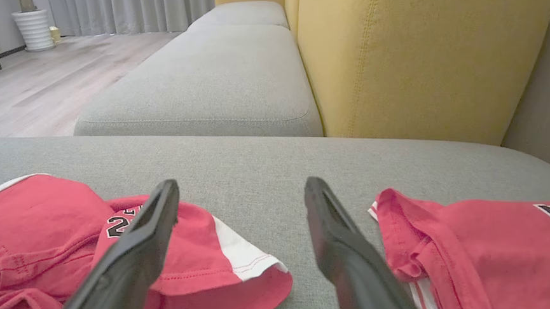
- closest to lens, the garment @ x=40, y=233 or the point at x=250, y=27: garment @ x=40, y=233
- farther item, the point at x=521, y=266 vs the point at x=381, y=294: point at x=521, y=266
- the point at x=37, y=127 depth value (cm): 139.2
- nearer of the point at x=461, y=295 and the point at x=117, y=89: point at x=461, y=295
- distance from camera to the point at x=226, y=90 (cm): 71.8
